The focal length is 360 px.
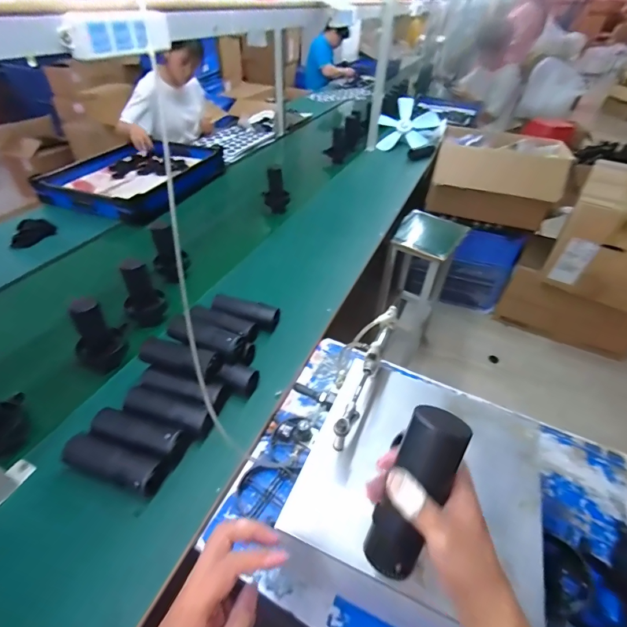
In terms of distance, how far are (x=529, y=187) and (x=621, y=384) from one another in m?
0.938

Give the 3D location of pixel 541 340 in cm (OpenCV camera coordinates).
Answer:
(114.9, 13.5, 181.9)

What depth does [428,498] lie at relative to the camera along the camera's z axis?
0.315m

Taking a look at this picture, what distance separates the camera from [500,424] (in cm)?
53.9

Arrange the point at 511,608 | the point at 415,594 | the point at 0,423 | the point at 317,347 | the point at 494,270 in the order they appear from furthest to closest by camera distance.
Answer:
the point at 494,270 > the point at 317,347 > the point at 0,423 > the point at 415,594 > the point at 511,608

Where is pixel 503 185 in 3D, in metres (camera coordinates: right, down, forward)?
(0.902, -0.605, 1.714)

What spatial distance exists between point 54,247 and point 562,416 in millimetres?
2060

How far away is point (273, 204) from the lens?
4.473 feet

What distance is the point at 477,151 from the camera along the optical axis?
66.63 inches

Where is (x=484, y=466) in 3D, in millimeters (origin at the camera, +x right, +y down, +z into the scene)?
(238, 213, 502)

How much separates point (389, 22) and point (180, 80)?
3.436 feet

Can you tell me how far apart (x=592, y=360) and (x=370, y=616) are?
5.440 ft

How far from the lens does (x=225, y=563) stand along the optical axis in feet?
1.016

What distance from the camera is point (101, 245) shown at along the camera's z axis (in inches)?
47.98

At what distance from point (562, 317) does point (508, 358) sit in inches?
12.06

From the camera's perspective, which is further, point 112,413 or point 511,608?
point 112,413

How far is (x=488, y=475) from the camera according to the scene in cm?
49.3

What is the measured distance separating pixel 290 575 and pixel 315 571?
1.50 inches

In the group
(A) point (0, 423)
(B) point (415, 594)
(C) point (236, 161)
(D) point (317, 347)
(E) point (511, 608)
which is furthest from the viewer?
(C) point (236, 161)

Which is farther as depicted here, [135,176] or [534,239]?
[534,239]

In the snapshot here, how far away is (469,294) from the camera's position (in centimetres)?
212.6

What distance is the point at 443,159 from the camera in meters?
1.737
